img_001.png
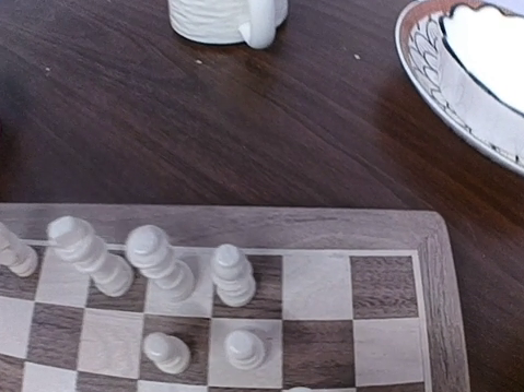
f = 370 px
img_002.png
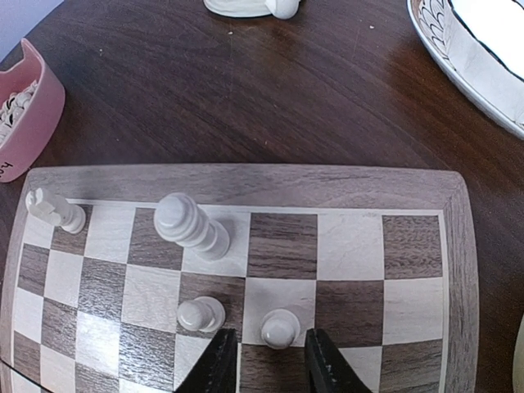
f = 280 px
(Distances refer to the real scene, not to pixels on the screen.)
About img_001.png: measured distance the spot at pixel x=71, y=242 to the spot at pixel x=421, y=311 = 14.7 cm
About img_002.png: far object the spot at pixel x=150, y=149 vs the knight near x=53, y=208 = The spot at pixel x=150, y=149
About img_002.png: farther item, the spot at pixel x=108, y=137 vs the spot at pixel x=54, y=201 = The spot at pixel x=108, y=137
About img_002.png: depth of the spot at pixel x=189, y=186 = 13.6 cm
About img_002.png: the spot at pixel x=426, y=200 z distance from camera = 12.2 cm
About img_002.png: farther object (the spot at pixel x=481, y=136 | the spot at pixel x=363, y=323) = The spot at pixel x=481, y=136
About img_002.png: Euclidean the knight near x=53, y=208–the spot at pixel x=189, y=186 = 7.2 cm
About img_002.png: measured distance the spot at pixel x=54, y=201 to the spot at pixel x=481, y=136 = 27.1 cm
